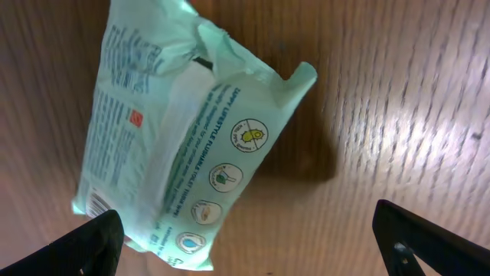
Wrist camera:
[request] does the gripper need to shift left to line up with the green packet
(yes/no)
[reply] Yes
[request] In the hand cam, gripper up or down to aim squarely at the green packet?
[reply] Up
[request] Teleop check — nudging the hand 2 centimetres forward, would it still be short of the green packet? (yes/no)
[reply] No
